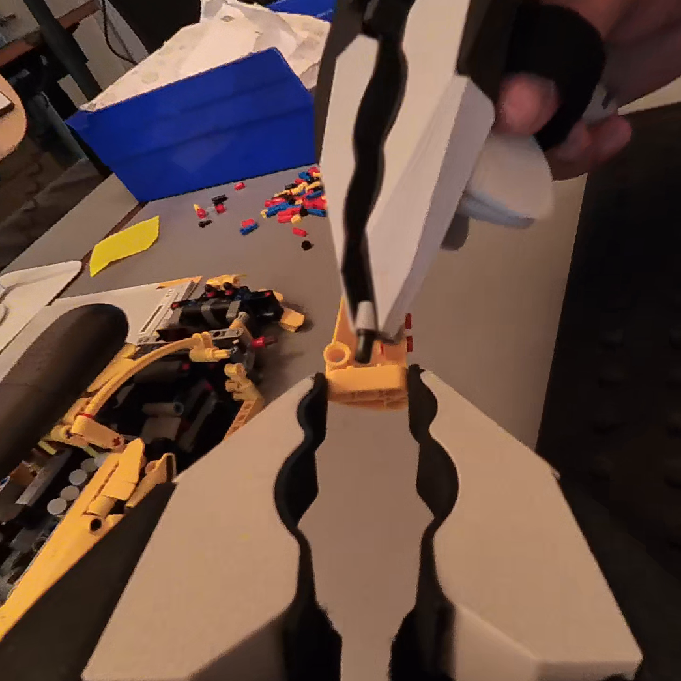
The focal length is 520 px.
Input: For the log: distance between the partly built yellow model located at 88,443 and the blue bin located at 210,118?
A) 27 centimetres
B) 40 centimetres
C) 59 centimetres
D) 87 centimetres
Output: B
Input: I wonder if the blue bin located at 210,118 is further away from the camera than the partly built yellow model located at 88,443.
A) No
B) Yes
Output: B
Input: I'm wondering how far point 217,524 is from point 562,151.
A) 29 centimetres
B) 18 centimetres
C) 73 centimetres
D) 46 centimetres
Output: B
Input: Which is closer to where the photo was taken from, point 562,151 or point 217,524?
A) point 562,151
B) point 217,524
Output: B
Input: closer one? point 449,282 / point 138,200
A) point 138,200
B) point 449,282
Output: B
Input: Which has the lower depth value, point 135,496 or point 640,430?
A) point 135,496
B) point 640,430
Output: B
